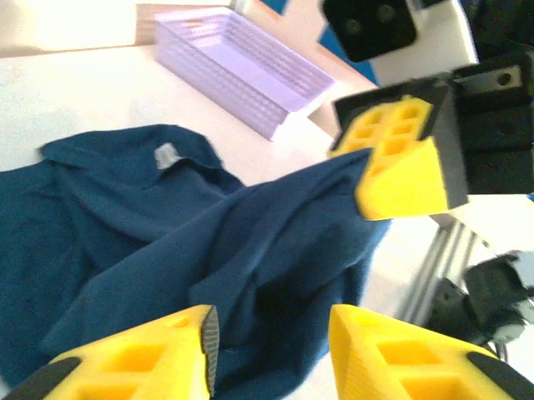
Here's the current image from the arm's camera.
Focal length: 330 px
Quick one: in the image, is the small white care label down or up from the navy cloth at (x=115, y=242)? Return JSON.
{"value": "up"}

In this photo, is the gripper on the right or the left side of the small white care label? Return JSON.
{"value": "right"}

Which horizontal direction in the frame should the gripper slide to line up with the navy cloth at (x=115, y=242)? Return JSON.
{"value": "left"}

